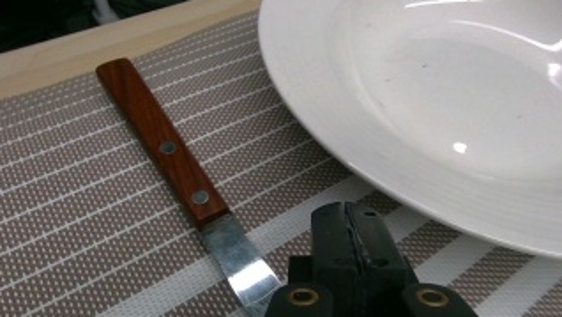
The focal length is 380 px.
Operator: Guess how far the knife blade at (250, 277) is from the lens. Give it in mm.
Robot: From the lens, the knife blade at (250, 277) is about 127 millimeters away.
Operator: how wide would u say the knife handle is
Give it in mm.
Robot: In reality, the knife handle is 14 millimeters wide.
Operator: Which is at less depth: the white plate or the striped placemat?
Robot: In the comparison between the white plate and the striped placemat, the closer to the camera is the striped placemat.
Operator: camera to the knife handle distance pls
Give it in mm.
Robot: The range from the camera to the knife handle is 165 millimeters.
